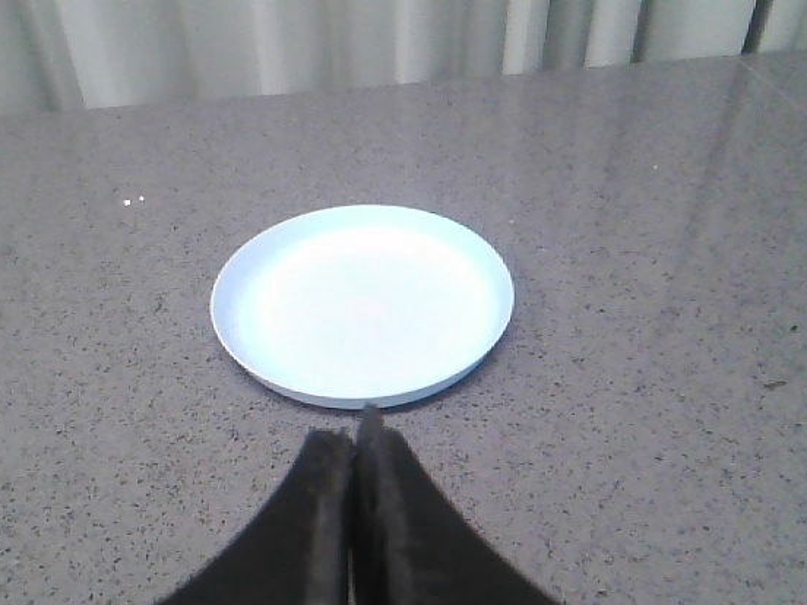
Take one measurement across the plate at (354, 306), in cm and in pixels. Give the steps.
Actual span ~ 18.1 cm
Opposite edges: (211, 306), (512, 306)
Span in pixels = 512 - 211 = 301 px
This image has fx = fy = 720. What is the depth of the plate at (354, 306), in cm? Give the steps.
Depth = focal length * actual span / span in pixels = 720 * 18.1 / 301 = 43.3 cm
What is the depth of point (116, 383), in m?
0.42
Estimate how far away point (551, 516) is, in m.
0.34
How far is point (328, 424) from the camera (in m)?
0.39
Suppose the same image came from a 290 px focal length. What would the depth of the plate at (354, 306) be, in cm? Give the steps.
Depth = focal length * actual span / span in pixels = 290 * 18.1 / 301 = 17.4 cm
